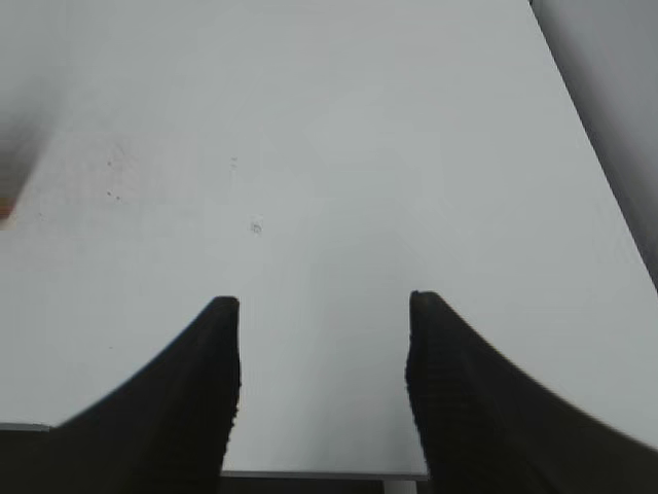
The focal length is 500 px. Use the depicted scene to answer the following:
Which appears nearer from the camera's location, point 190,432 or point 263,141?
point 190,432

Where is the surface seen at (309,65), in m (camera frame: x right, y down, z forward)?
(-0.024, -0.178, 0.553)

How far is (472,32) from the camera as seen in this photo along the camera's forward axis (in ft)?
1.970

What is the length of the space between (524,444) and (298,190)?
15.28 inches

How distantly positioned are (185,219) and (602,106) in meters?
0.442

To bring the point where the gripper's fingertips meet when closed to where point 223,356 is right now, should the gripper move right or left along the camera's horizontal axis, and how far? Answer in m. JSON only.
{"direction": "left", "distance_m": 0.020}

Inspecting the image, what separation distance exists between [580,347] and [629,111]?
26.7cm

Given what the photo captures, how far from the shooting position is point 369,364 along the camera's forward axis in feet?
1.148

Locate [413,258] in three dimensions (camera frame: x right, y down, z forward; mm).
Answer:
(66, 25, 404)

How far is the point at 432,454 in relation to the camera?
0.102 meters

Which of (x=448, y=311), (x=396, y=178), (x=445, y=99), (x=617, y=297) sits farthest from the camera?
(x=445, y=99)

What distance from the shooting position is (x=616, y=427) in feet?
1.081

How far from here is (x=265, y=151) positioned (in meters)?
0.472

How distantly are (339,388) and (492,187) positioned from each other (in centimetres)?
23.0

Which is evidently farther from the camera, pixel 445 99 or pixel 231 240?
pixel 445 99

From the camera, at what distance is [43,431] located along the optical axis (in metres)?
0.319

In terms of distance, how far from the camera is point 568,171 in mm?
467

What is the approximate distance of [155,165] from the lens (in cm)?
45.7

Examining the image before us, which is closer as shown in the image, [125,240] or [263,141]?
[125,240]

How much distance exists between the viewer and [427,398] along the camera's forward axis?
0.103 meters

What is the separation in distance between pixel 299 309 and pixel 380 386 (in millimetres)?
80

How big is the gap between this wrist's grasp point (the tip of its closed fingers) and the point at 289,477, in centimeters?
23.2

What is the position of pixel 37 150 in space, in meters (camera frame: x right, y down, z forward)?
(-0.267, -0.070, 0.463)

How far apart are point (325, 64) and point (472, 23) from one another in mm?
198

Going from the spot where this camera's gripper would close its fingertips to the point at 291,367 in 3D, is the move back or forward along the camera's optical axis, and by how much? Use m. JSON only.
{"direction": "forward", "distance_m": 0.226}

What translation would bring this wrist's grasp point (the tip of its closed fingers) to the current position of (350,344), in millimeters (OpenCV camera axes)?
(14, 57, 237)

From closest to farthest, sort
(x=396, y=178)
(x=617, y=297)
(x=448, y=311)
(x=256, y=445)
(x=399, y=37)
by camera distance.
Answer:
(x=448, y=311) < (x=256, y=445) < (x=617, y=297) < (x=396, y=178) < (x=399, y=37)
